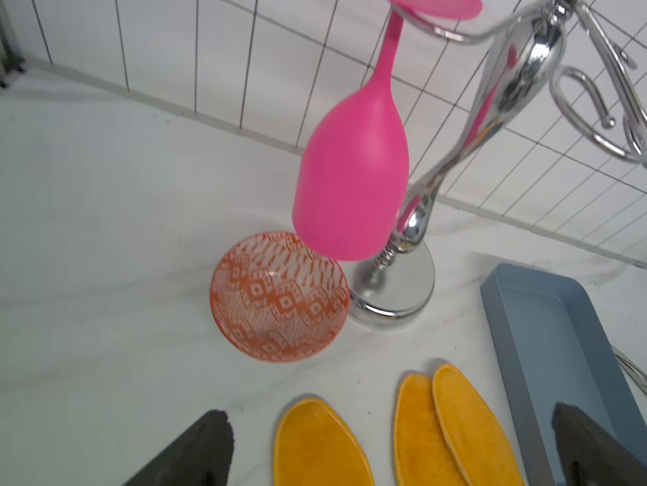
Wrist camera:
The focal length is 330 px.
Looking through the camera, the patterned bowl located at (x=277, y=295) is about 336 mm away.
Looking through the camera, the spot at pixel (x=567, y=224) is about 568 mm away.
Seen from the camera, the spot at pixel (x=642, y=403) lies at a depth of 422 mm.
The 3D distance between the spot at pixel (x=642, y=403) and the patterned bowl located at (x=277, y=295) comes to 548 mm.
